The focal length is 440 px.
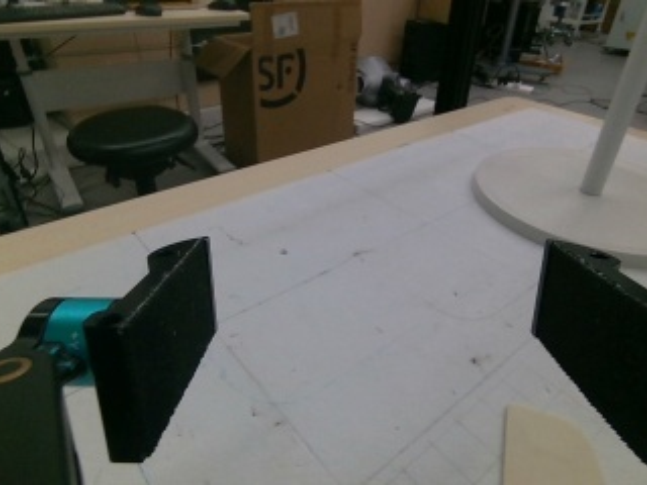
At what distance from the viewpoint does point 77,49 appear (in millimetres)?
1908

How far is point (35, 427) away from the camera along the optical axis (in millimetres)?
51

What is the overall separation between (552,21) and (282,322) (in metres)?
4.426

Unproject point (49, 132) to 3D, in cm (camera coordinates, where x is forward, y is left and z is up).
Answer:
(162.6, 100.7, 40.7)

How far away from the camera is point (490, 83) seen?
10.005 feet

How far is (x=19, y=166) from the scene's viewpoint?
1836 millimetres

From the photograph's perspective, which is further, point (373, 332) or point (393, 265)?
point (393, 265)

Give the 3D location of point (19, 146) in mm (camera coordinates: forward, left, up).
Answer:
(2070, 1424, 451)

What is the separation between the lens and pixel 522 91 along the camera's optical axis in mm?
2919

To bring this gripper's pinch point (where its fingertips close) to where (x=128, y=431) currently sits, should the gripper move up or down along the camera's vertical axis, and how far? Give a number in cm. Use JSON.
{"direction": "down", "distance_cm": 2.3}

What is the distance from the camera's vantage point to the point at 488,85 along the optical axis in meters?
3.037

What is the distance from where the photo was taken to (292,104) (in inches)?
67.33

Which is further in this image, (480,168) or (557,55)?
(557,55)

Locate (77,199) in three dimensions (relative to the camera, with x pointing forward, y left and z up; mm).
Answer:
(1507, 836, 149)

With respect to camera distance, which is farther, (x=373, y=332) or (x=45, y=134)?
(x=45, y=134)

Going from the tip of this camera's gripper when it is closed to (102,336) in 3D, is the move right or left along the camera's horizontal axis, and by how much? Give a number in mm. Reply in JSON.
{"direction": "left", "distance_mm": 45}

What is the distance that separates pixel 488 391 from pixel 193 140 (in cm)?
106.9

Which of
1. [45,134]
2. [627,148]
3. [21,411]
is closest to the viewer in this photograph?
[21,411]

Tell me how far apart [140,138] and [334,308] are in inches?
37.53

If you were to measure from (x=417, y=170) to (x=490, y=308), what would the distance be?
0.216 m

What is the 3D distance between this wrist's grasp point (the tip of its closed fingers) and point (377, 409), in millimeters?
134

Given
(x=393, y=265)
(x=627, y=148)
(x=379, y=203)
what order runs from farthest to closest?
(x=627, y=148)
(x=379, y=203)
(x=393, y=265)

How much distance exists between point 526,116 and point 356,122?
5.357 feet

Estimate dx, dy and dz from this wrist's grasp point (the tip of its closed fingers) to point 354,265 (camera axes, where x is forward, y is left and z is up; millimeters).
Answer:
(211, -12, -10)

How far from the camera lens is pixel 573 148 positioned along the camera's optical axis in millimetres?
540

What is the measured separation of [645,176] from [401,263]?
1.002 ft

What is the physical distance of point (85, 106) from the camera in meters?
1.745
